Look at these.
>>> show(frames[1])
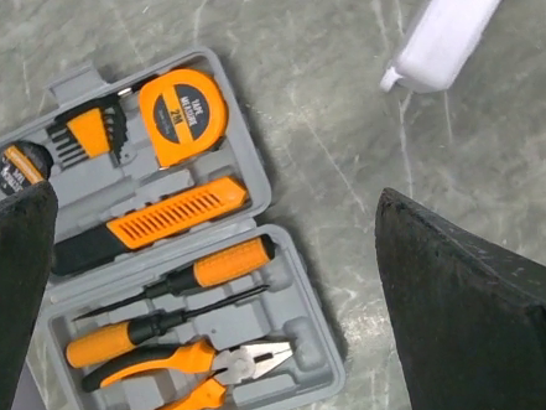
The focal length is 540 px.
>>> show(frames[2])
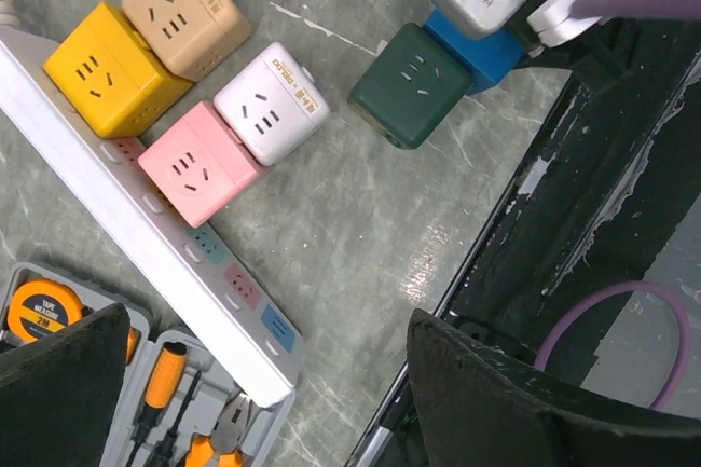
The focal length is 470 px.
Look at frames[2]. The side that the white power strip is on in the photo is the left.
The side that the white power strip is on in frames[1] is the right.
